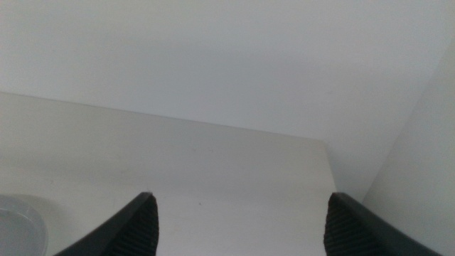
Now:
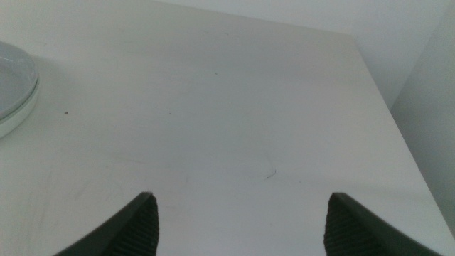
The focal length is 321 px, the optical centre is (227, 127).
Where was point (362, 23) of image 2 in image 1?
[332, 133]
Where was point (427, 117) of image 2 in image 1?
[391, 220]
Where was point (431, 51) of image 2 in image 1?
[393, 158]
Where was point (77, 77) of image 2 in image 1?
[82, 220]
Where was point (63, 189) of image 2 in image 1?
out of view
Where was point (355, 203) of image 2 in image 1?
on the gripper
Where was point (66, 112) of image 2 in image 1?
out of view
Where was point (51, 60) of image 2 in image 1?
[60, 201]
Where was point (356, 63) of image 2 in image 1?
[325, 179]
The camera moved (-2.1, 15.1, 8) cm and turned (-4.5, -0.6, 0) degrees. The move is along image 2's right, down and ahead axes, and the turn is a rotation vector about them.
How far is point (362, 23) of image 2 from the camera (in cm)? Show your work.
Same point in image 1: (332, 133)
Lens distortion: small
Without the rotation = (332, 133) rotated by (4.5, 0.6, 0) degrees = (336, 108)
Shift in y = 108 − 23 = 85 px
Pixels from centre = 108 − 127 = -19 px
Depth = (focal length × move down − pixels from centre × move ahead) ÷ shift = (321 × 15.1 − (-19) × 8) ÷ 85 = (4847.1 − (-152)) ÷ 85 = 4999.1 ÷ 85 = 58.8 cm
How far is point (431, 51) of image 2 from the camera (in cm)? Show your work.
Same point in image 1: (393, 158)
Lens distortion: small
Without the rotation = (393, 158) rotated by (4.5, 0.6, 0) degrees = (397, 133)
Shift in y = 133 − 51 = 82 px
Pixels from centre = 133 − 127 = 6 px
Depth = (focal length × move down − pixels from centre × move ahead) ÷ shift = (321 × 15.1 − 6 × 8) ÷ 82 = (4847.1 − 48) ÷ 82 = 4799.1 ÷ 82 = 58.5 cm
